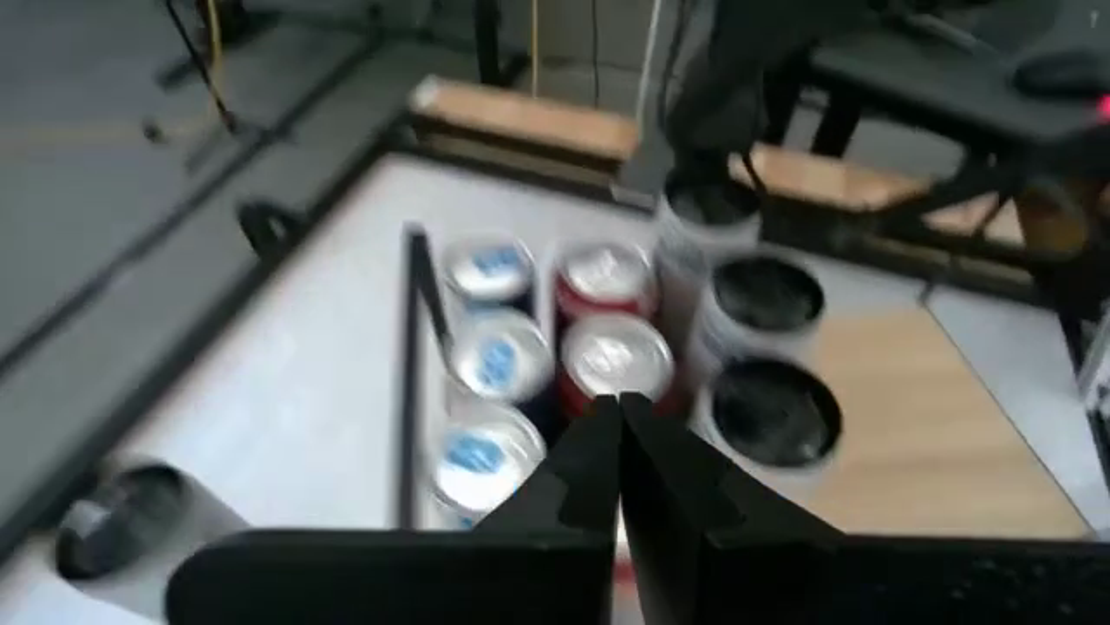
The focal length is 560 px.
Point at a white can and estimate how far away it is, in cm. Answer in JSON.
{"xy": [760, 309], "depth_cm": 26.5}
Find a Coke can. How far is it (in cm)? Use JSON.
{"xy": [618, 361], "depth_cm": 28.1}
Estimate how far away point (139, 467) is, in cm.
25.4
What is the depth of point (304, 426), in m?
0.440
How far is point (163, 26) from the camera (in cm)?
265.7
